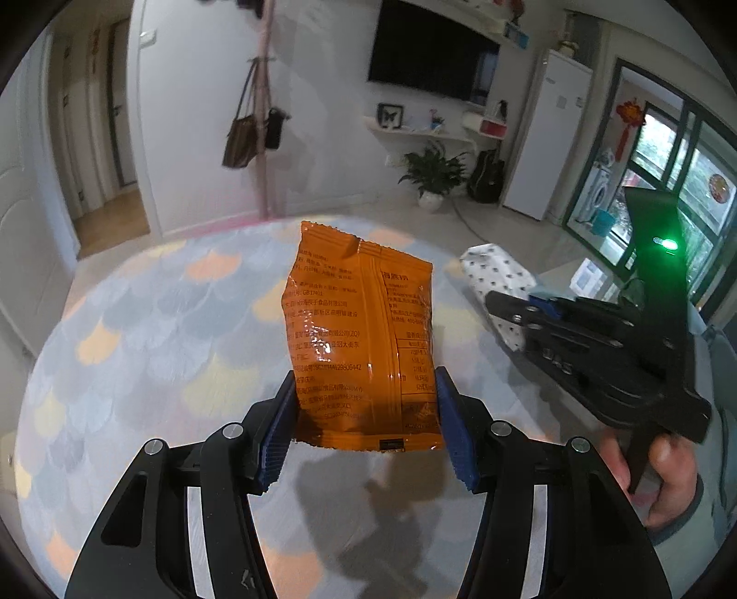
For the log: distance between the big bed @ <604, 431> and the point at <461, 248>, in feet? Not found.
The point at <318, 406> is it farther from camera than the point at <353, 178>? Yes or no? No.
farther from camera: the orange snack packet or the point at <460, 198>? The point at <460, 198>.
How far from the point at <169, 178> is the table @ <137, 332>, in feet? About 5 feet.
